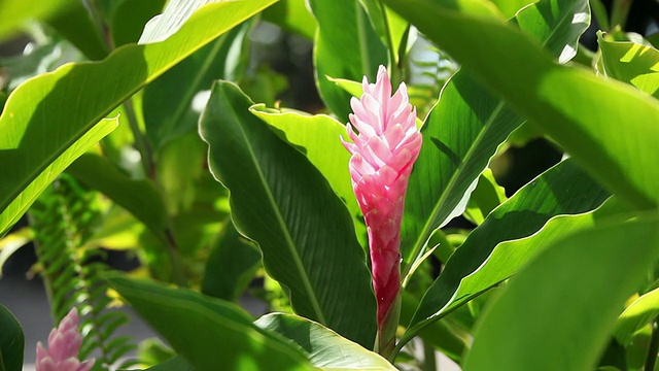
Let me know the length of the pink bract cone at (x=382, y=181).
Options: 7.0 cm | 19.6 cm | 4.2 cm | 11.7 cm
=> 19.6 cm
